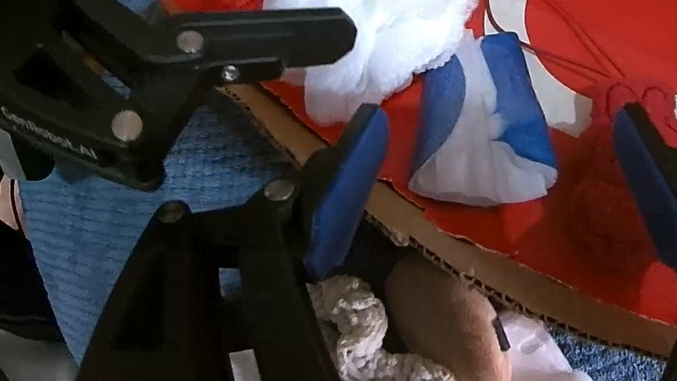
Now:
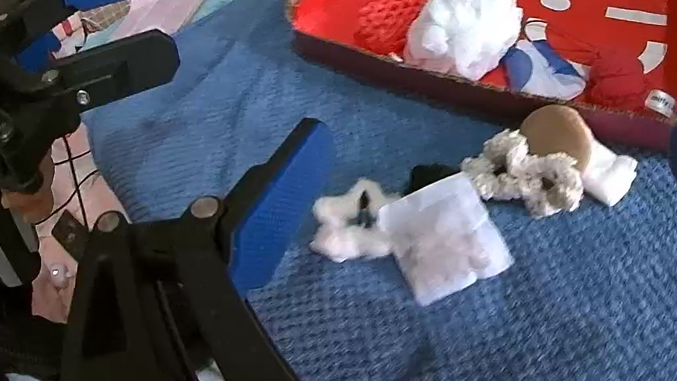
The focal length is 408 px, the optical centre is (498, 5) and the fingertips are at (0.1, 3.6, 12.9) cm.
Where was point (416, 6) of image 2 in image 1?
out of view
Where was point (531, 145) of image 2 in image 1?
[394, 333]
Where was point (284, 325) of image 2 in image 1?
out of view
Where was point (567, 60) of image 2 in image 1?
[543, 90]
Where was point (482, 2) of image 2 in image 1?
out of view
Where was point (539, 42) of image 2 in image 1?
[498, 40]
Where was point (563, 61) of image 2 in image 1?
[531, 99]
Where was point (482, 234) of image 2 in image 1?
out of view
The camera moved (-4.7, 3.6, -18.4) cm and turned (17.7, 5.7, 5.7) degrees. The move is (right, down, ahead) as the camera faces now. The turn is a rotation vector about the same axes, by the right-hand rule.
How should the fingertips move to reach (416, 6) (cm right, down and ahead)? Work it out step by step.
Same point in image 1: out of view, so can't triangulate
Depth ≈ 36.2 cm
Right of the camera = (x − centre x) × depth / focal length = (416 − 498) × 36.2 / 408 = -7.3 cm
Down from the camera = (y − centre y) × depth / focal length = (6 − 5) × 36.2 / 408 = 0.1 cm
Offset = (right, down, depth) − fingertips = (-7.3, 0.1, 36.2) − (0.1, 3.6, 12.9) = (-7.4, -3.5, 23.3) cm
Between the fingers? no
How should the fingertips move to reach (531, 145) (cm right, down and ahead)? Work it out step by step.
Same point in image 1: (394, 333)
Lens distortion: too large to triangulate
Depth ≈ 23.9 cm
Right of the camera ≈ 2.0 cm
Down from the camera ≈ 8.6 cm
Offset = (right, down, depth) − fingertips = (2.0, 8.6, 23.9) − (0.1, 3.6, 12.9) = (1.9, 5.0, 11.0) cm
Between the fingers? no
